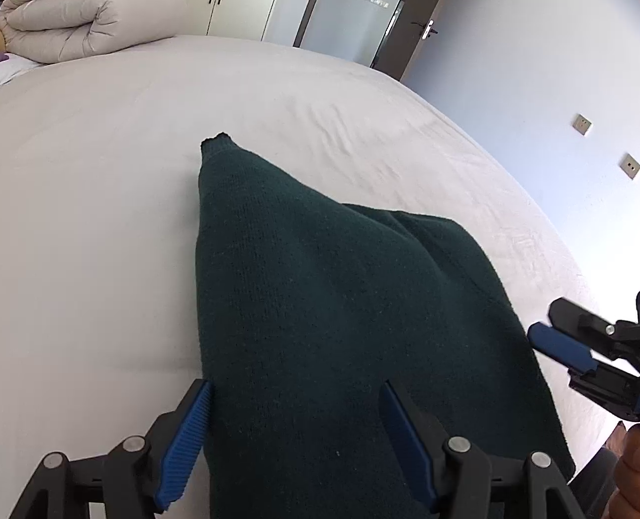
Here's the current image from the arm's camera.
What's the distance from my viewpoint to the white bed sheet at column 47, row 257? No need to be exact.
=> 0.16 metres
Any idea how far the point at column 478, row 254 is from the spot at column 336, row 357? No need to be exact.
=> 0.18 metres
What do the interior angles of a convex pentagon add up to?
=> 540 degrees
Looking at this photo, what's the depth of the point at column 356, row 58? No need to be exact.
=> 3.22 metres
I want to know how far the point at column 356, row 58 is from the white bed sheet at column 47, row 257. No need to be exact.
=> 4.02 metres
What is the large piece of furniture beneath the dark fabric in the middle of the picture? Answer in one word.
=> Bed
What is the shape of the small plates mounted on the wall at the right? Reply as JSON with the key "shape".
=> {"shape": "square"}
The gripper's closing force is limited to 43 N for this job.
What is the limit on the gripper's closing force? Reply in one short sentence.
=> The gripper's closing force is limited to 43 N.
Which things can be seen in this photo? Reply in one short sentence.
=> The photo shows a dark green cloth item, a bed with a white sheet, a folded quilt, gripper jaws, wall outlets, a door and part of a person's hand.
